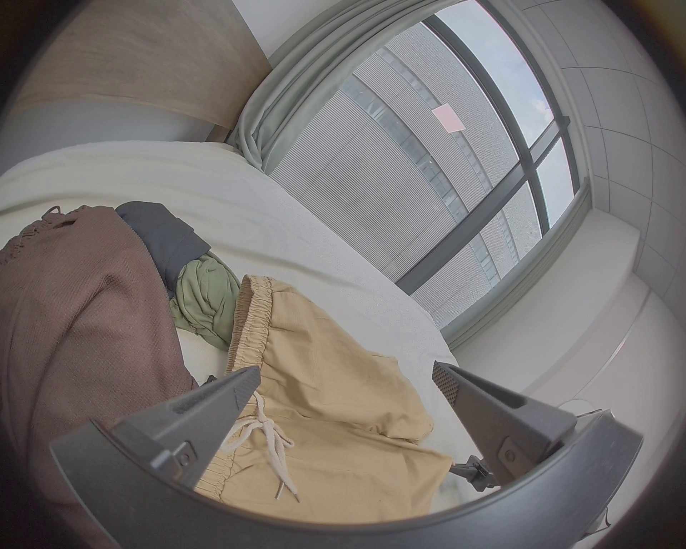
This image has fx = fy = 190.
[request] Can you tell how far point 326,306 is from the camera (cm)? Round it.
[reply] Maybe 44cm.
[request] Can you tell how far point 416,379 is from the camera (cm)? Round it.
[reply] Maybe 50cm.
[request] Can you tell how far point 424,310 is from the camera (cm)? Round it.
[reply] Maybe 148cm.
